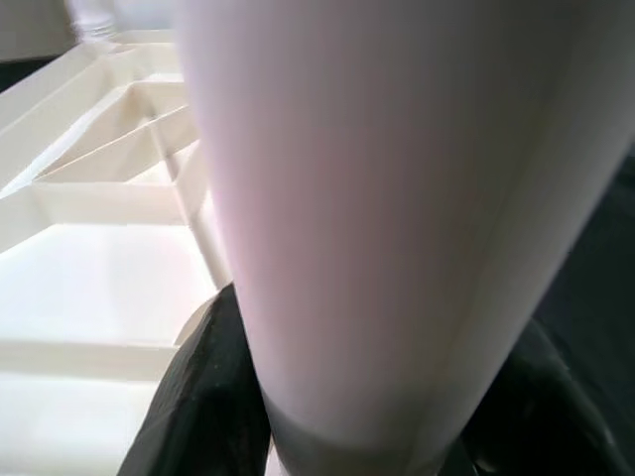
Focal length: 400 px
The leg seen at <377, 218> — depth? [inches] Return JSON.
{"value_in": 1.8}
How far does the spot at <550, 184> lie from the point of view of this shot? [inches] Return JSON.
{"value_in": 1.8}
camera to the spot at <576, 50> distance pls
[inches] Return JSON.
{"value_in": 1.5}
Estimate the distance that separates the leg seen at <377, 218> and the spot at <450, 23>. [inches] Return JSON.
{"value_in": 0.8}
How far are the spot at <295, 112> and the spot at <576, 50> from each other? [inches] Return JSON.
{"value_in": 1.1}
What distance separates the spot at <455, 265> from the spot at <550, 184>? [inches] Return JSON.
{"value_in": 0.5}
